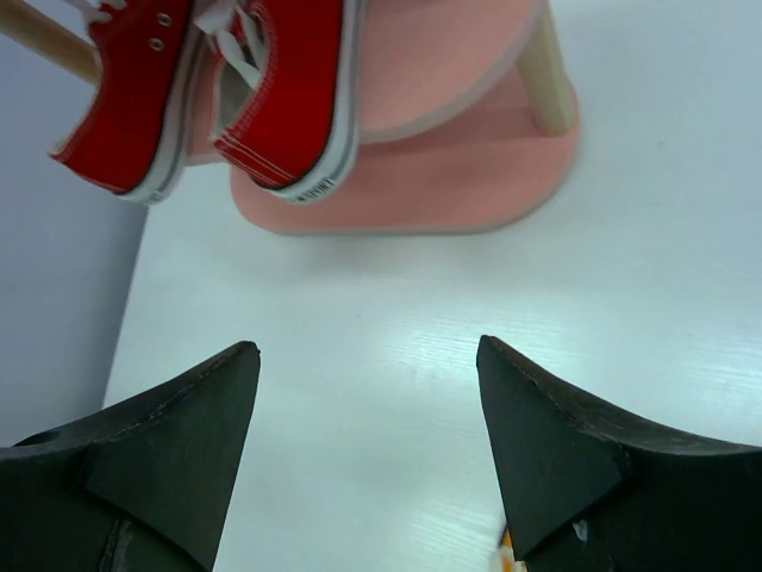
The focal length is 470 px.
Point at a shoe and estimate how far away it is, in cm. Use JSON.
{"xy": [127, 143], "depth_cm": 31.5}
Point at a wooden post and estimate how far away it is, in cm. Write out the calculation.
Location: (25, 24)
Edges: (40, 54), (58, 24)
Span in pixels = √((58 − 40)² + (54 − 24)²) = 35 px
True span ≈ 2.8 cm
Distance = focal length × true span ÷ span in pixels = 470 × 2.8 ÷ 35 = 37.6 cm
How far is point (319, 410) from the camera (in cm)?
47.4
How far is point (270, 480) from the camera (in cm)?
48.3
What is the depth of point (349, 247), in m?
0.50
